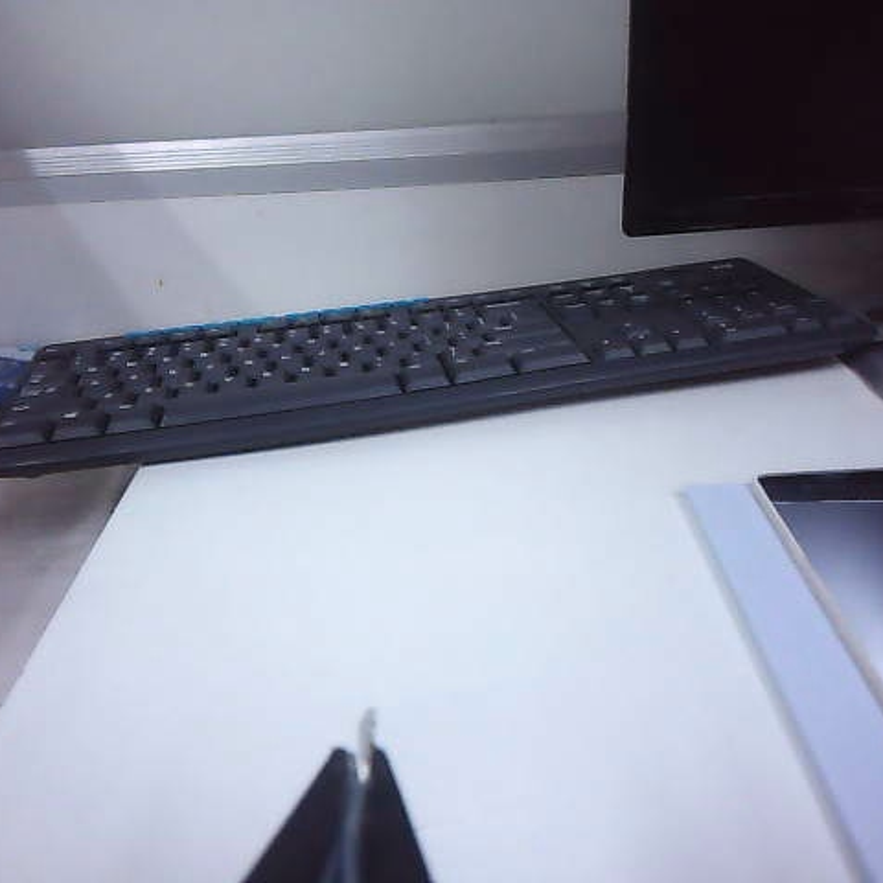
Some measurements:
approach-axis distance from the jaw tips to the keyboard at <429, 359>: 31.2 cm
